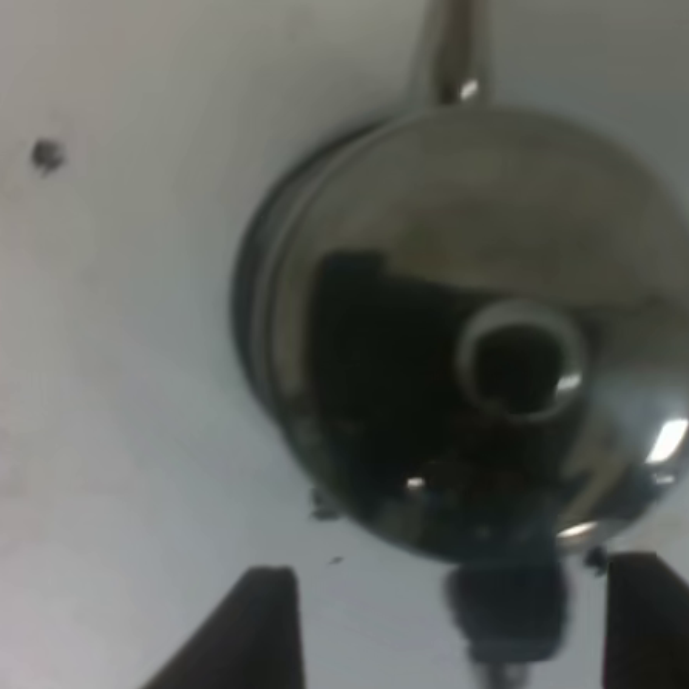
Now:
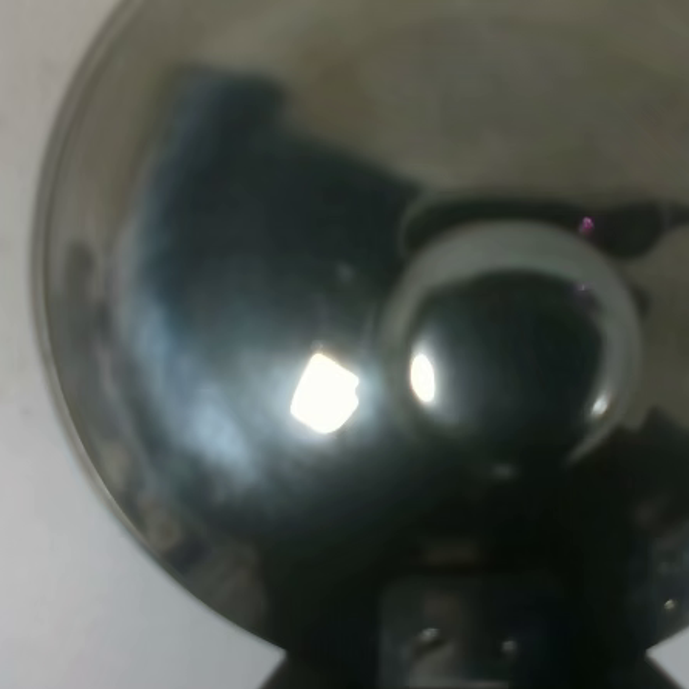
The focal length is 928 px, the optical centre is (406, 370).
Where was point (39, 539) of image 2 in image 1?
[172, 619]
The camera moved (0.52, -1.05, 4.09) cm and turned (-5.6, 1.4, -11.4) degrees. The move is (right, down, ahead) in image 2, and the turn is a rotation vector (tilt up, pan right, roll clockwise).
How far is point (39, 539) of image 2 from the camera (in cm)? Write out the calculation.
Match in image 1: (172, 619)
Lens distortion: small
Without the rotation = (172, 619) rotated by (5.6, -1.4, 11.4) degrees = (117, 474)
Disparity in x = 117 - 39 = 78 px
Pixels from centre = 117 - 406 = -289 px
Depth = (focal length * move right - pixels from centre * move ahead) / disparity = (928 * 0.52 - (-289) * 4.09) / 78 = (482.56 - (-1182.01)) / 78 = 1664.57 / 78 = 21.3 cm
